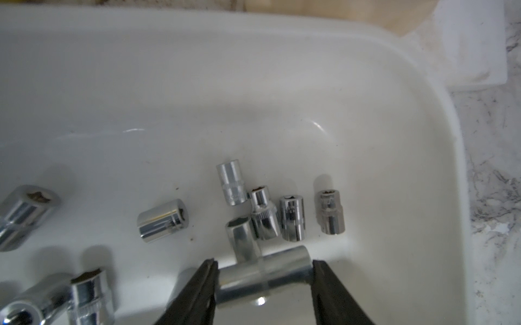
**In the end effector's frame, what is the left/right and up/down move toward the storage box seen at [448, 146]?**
right by 7.4 cm / up by 6.2 cm

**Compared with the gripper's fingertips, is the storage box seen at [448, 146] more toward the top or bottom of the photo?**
top

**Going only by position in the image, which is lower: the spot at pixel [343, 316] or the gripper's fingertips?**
the spot at pixel [343, 316]

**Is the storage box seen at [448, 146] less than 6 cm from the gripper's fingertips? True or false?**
false

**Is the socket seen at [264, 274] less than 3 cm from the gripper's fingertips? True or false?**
true

